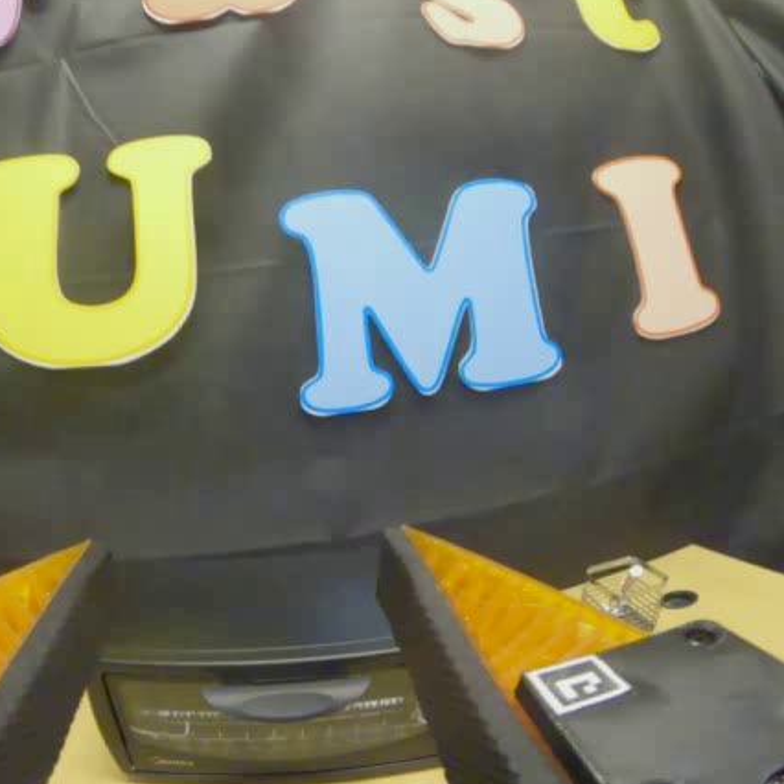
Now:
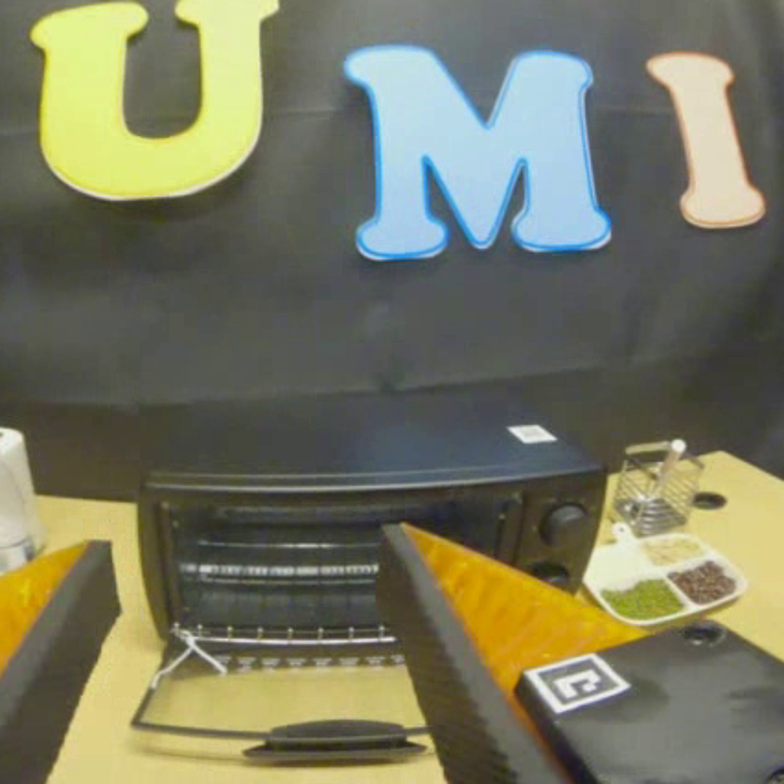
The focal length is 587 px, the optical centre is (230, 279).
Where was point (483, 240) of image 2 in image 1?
[429, 386]
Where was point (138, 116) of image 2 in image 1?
[74, 281]
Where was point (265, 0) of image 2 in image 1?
[198, 150]
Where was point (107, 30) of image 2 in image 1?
[40, 185]
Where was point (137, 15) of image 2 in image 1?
[69, 169]
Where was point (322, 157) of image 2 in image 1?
[263, 313]
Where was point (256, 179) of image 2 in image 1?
[197, 340]
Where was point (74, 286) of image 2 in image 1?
[19, 448]
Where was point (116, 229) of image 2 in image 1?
[61, 391]
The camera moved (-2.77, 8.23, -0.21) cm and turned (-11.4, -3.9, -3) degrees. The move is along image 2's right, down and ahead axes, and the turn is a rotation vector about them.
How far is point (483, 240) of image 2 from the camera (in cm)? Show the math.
Match in image 1: (429, 386)
Lens distortion: too large to triangulate
Estimated depth ≈ 70.9 cm
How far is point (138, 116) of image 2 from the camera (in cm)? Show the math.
Match in image 1: (74, 281)
Lens distortion: too large to triangulate
Estimated depth ≈ 77.1 cm
